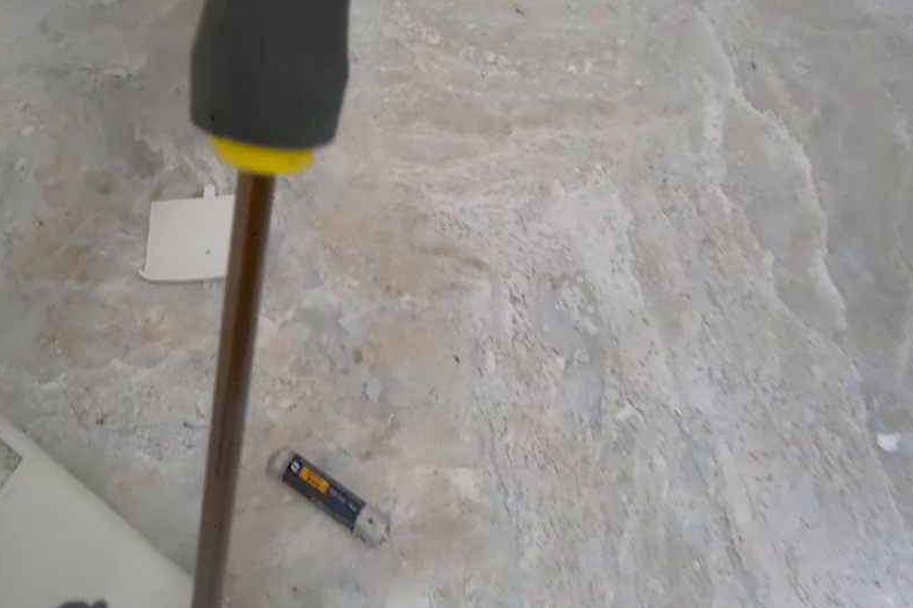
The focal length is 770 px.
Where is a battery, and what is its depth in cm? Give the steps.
Location: (364, 520)
Opposite edges: (273, 456), (387, 537)
Size in the image = √((387 − 273)² + (537 − 456)²) = 140 px
Real size ≈ 4.5 cm
Distance from the camera = focal length × real size ÷ size in the image = 770 × 4.5 ÷ 140 = 24.8 cm
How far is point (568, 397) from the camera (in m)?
0.26
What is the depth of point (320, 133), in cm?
9.1
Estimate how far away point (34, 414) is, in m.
0.29
